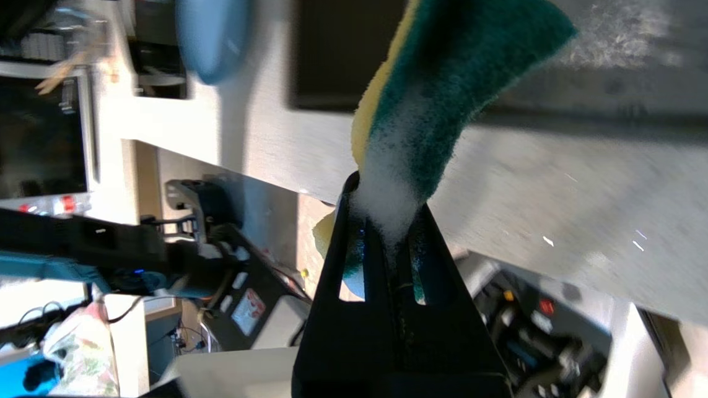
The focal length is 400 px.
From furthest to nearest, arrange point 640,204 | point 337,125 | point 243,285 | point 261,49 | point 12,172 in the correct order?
point 12,172 → point 243,285 → point 261,49 → point 337,125 → point 640,204

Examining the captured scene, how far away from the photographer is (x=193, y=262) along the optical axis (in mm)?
593

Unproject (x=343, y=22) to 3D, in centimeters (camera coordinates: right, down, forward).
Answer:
(-1.4, -22.9, 51.6)

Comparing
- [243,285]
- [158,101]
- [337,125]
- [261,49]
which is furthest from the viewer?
[158,101]

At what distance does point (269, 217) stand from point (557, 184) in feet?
6.577

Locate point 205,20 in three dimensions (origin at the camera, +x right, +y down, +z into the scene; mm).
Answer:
(-223, -268, 593)

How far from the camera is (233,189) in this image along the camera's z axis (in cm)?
243.2

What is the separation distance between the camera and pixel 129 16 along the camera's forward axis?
0.854 metres

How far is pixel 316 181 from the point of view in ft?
1.529

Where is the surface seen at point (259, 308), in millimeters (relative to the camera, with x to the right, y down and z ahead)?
(-139, 161, 588)

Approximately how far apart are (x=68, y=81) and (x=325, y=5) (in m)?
1.014

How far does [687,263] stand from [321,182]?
0.327m

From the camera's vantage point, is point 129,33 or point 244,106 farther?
point 129,33

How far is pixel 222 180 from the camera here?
99.20 inches

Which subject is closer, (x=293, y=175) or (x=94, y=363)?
(x=293, y=175)

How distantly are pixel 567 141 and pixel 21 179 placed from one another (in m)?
1.504

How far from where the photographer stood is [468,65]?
92mm

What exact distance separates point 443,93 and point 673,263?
0.761 feet

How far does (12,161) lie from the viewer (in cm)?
116.5

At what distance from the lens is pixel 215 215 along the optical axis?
2.348 metres

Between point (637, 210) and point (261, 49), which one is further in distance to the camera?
point (261, 49)

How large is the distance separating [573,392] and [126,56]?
127.8cm

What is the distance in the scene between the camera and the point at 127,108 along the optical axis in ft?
3.155
